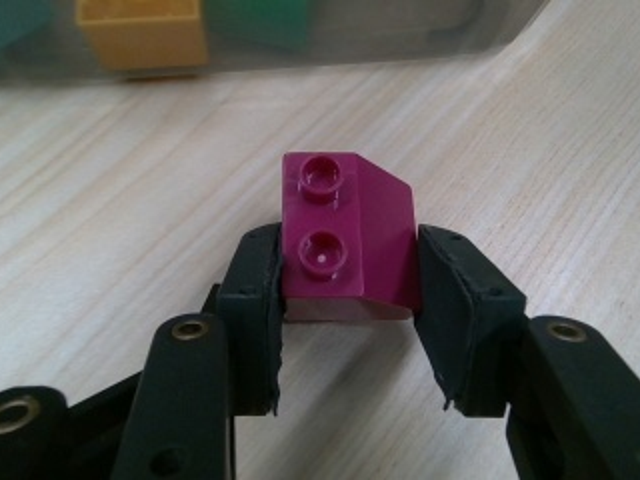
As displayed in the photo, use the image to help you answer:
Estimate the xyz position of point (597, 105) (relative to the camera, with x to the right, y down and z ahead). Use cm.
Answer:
(9.3, -4.6, 14.7)

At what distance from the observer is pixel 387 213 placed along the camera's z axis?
0.091m

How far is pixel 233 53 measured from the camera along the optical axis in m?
0.131

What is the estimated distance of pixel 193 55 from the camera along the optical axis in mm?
128

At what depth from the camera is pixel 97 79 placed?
0.135 meters

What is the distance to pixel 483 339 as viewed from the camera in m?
0.073

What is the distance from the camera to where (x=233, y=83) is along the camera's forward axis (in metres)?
0.141

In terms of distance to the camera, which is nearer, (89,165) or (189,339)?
(189,339)

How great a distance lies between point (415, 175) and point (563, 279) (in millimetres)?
51

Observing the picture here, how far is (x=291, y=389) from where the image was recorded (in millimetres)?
109

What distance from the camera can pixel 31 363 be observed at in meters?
0.107

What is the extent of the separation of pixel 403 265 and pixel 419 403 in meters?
0.041

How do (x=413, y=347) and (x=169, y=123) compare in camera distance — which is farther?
(x=169, y=123)

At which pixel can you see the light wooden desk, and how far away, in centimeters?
(41, 231), 12.0 centimeters

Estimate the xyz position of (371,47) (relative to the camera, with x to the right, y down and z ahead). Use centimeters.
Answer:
(1.6, -6.0, 13.5)

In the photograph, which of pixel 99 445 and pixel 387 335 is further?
pixel 387 335

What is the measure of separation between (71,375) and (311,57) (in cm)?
11.3

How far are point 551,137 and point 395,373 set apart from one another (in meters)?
0.092
